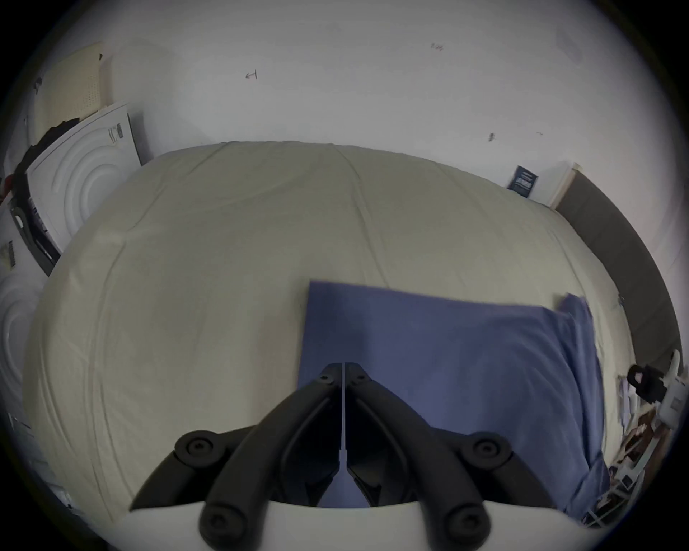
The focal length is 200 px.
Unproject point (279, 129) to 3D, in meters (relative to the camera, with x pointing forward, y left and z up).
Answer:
(0.626, 0.251, 0.565)

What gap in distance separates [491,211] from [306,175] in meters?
0.48

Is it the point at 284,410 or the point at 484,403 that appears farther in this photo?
the point at 484,403

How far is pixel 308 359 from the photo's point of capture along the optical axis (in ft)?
0.58

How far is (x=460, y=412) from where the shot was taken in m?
0.15

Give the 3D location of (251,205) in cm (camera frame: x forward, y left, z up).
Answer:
(31.2, 15.9, 12.1)

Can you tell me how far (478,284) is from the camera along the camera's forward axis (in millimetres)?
263

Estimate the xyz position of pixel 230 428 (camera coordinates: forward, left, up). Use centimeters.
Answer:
(12.7, 10.0, -13.4)

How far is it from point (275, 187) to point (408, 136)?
0.60m

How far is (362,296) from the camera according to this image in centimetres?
22.7

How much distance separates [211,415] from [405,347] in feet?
0.66

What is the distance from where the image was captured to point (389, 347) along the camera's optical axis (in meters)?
0.19

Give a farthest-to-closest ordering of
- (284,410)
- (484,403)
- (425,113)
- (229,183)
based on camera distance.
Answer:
1. (425,113)
2. (229,183)
3. (484,403)
4. (284,410)

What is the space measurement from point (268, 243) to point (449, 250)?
0.28 metres

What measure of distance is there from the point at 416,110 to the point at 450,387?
33.05 inches

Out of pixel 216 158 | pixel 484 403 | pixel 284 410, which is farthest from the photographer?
pixel 216 158

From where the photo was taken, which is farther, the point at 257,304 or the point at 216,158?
the point at 216,158

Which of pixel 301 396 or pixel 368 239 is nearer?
pixel 301 396

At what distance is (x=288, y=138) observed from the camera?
65.2 centimetres

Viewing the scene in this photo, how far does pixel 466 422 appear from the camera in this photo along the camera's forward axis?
147mm

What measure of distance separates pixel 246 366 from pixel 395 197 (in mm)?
381

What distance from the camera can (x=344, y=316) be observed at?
208 mm

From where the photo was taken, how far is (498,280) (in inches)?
10.83
